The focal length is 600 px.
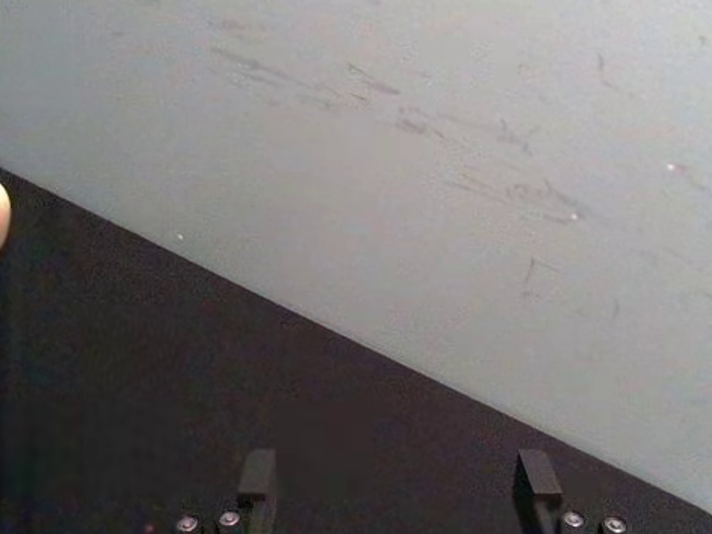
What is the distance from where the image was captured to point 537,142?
0.373m

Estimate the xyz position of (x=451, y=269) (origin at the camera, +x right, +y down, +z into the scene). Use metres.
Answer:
(0.068, 0.002, 0.418)

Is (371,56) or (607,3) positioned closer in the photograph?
(607,3)

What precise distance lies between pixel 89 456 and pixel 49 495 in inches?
1.07

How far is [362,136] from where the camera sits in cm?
40.5

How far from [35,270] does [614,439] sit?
41.9cm

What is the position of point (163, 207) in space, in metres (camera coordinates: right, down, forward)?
(-0.151, -0.047, 0.471)

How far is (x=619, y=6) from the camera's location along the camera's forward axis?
1.099 feet

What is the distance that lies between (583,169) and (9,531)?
13.95 inches

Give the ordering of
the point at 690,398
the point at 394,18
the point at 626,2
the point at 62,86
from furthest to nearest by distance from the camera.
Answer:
the point at 62,86
the point at 690,398
the point at 394,18
the point at 626,2

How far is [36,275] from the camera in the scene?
0.387 metres

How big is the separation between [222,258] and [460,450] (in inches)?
9.13

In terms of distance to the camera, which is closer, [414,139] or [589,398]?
[414,139]

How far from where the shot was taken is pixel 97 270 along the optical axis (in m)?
0.413

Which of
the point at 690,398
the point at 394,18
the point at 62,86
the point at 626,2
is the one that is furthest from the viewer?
the point at 62,86

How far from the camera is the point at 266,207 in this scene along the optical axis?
44.4 centimetres

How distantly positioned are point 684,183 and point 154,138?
0.367 metres

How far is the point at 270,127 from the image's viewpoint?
422mm

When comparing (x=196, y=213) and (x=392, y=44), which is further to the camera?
(x=196, y=213)

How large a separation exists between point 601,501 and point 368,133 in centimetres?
28.9

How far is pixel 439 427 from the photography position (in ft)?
1.287

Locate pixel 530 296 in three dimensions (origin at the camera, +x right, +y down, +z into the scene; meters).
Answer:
(0.121, 0.020, 0.408)

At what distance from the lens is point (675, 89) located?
34.1 centimetres
